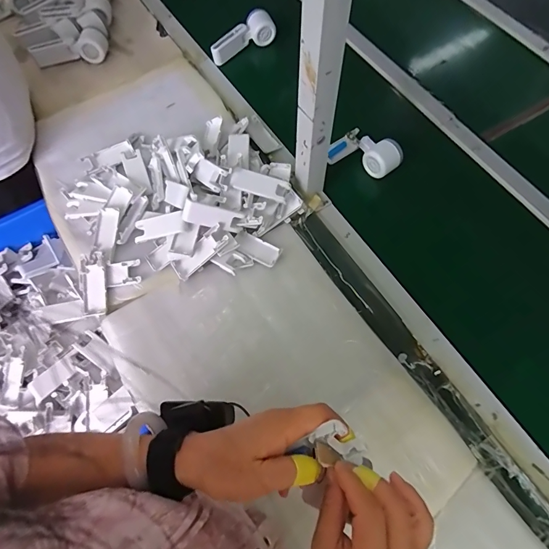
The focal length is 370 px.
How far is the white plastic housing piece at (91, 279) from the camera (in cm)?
61.8
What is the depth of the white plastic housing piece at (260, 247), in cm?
64.0
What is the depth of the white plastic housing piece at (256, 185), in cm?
64.5
